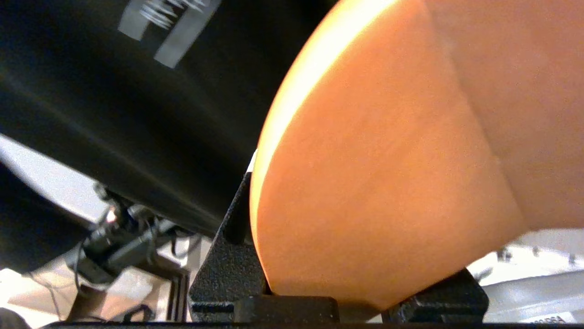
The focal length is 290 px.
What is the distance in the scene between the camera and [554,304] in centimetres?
41.5

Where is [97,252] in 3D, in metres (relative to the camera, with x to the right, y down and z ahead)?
(-0.401, 0.177, 0.596)

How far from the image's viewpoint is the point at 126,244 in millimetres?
595

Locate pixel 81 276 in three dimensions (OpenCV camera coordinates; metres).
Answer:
(-0.444, 0.232, 0.610)

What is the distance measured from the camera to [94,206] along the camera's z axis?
1167 millimetres

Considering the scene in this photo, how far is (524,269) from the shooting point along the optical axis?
466mm

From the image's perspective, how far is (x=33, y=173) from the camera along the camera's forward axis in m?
1.031

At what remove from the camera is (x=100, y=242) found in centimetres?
58.5

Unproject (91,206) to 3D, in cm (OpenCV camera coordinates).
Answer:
(-81.2, 16.2, 116.9)

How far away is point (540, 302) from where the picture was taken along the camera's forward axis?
422 millimetres

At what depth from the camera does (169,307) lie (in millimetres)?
1300

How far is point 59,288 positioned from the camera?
149.1 centimetres
